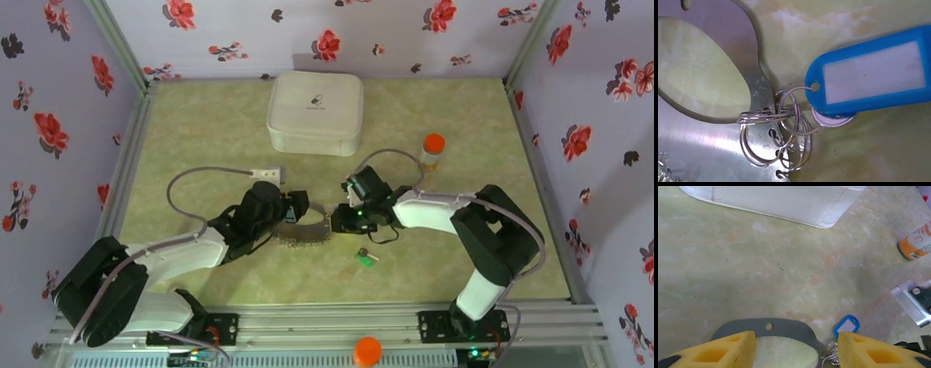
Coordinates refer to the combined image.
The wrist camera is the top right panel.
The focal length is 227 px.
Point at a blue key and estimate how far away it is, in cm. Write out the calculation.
Position in the image: (884, 78)
Endpoints: (879, 37), (897, 105)
Span in the image = √((897 - 879)² + (105 - 37)²) = 70 px
Real span ≈ 2.2 cm
Depth = focal length × real span / span in the image = 227 × 2.2 / 70 = 7.1 cm
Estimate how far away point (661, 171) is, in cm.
16.5
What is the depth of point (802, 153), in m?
0.097
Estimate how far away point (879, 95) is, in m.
0.071
